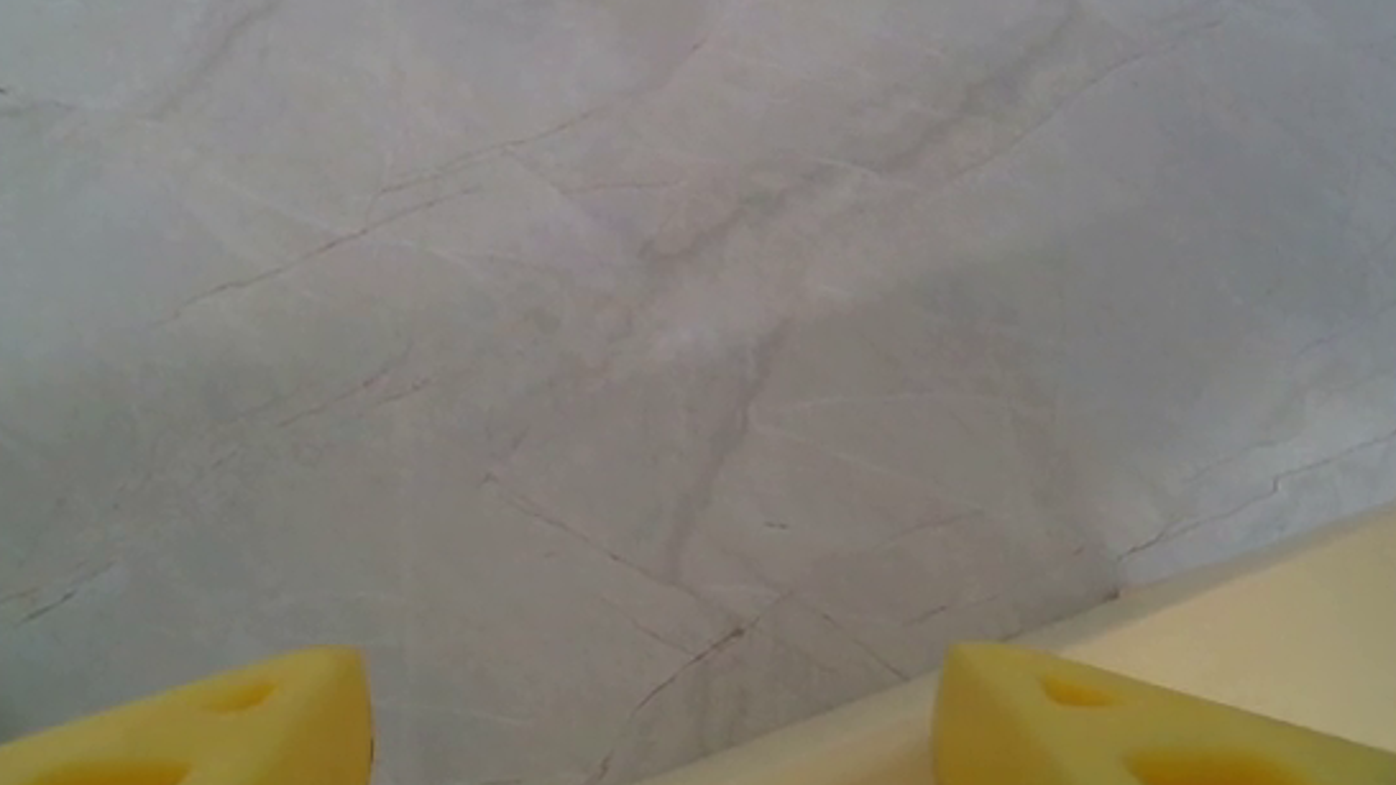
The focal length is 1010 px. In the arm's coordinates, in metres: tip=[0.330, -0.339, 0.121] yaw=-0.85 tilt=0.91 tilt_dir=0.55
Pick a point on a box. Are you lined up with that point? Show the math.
Box: at (1295, 599)
Going straight down, the gripper lands at: (528, 743)
Offset right in the image: about 0.074 m
Offset up in the image: about 0.012 m
Image right, in the arm's axes = (cos(yaw), sin(yaw)) = (cos(-0.85), sin(-0.85)) = (0.660, -0.751)
Image up, in the arm's axes = (-sin(yaw), cos(yaw)) = (0.751, 0.660)
Move = offset right * image right + offset up * image up = 0.074 * (0.660, -0.751) + 0.012 * (0.751, 0.660) = (0.058, -0.048) m
Target = tip + move = (0.330, -0.339) + (0.058, -0.048) = (0.388, -0.387) m
Length of the move = sqrt(0.058^2 + (-0.048)^2) = 0.075 m
Lined up (within 0.02 m)? 0.075 >= 0.02, so no
